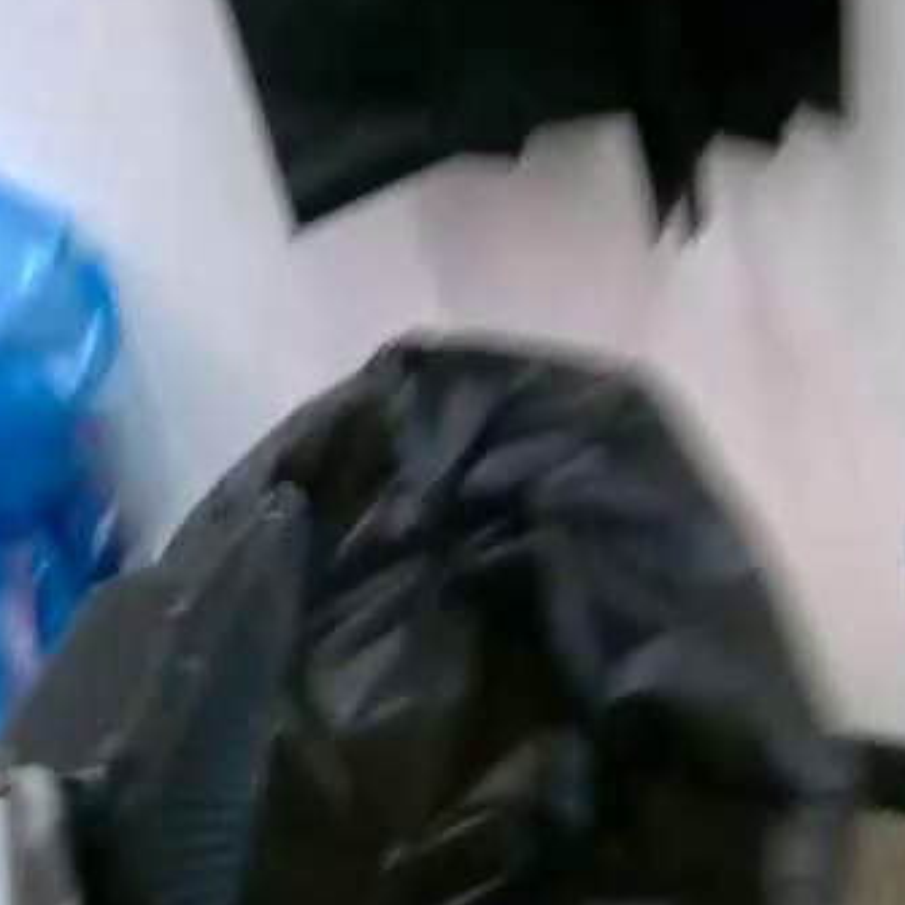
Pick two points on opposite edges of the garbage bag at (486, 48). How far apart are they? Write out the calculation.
Actual size ~ 26.5 cm
Edges: (247, 48), (838, 48)
Size in pixels = 838 - 247 = 591 px
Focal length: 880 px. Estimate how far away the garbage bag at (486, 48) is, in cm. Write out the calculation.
Depth = focal length * actual size / size in pixels = 880 * 26.5 / 591 = 39.5 cm
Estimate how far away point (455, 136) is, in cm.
44.8
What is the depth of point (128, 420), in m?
0.772
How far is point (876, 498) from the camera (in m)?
0.511
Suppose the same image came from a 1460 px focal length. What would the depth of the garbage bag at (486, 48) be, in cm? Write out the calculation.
Depth = focal length * actual size / size in pixels = 1460 * 26.5 / 591 = 65.5 cm
